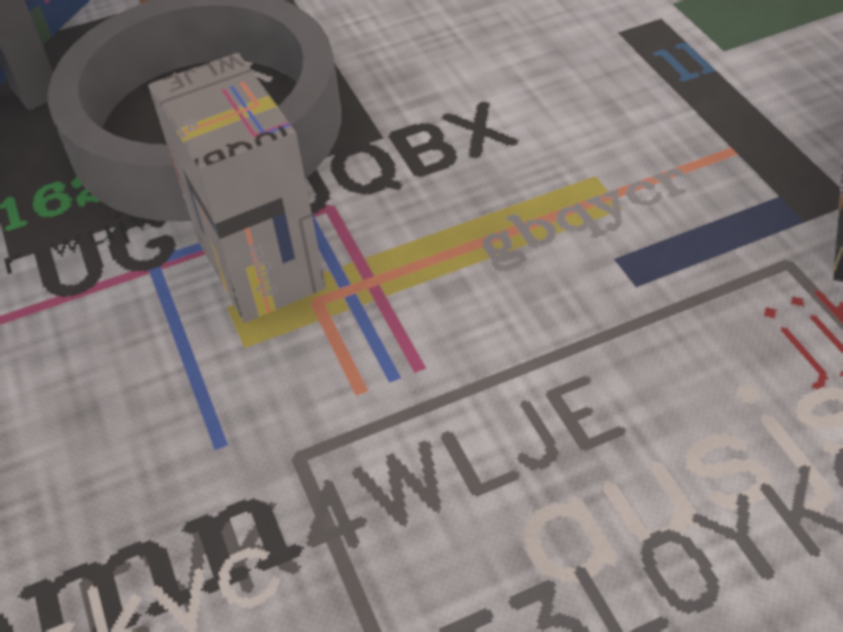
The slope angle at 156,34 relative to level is 90 deg.
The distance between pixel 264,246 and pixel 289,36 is 11cm.
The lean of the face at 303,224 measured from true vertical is 0 deg.
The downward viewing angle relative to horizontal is 50 deg.
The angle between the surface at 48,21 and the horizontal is 90 deg.
